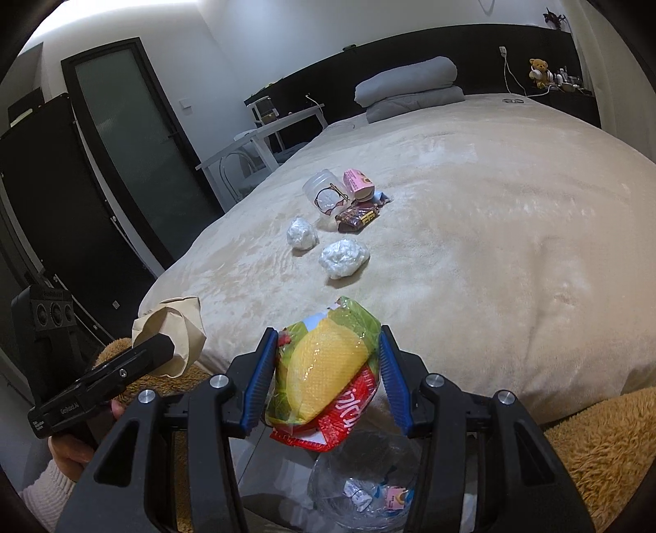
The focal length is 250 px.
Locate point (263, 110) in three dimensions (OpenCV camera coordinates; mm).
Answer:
(-462, -1224, 1580)

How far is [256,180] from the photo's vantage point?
1.62 metres

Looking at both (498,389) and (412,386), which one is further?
(498,389)

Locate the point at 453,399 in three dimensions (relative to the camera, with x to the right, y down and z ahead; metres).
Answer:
(0.040, 0.039, 0.063)

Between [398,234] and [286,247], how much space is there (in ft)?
0.69

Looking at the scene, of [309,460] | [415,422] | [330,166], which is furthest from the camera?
[330,166]

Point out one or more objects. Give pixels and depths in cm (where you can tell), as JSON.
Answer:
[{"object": "pink carton", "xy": [358, 185], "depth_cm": 37.8}, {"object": "clear plastic bag", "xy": [365, 488]}, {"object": "bed", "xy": [492, 254], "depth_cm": 24.3}, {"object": "clear cup", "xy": [324, 197]}, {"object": "brown wrapper", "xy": [356, 217], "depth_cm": 37.1}]

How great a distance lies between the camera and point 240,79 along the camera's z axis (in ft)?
5.99

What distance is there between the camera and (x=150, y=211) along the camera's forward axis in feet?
4.17

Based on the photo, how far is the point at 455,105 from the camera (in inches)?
39.54

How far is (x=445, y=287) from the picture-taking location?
0.809 feet

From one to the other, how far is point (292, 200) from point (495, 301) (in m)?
0.48

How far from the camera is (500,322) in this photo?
0.19 metres

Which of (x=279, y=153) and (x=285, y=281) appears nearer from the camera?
(x=285, y=281)

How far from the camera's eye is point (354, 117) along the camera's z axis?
5.581ft

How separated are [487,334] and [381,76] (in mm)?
1688

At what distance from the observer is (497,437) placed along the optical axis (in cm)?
4.7

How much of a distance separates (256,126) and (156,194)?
124.4 centimetres
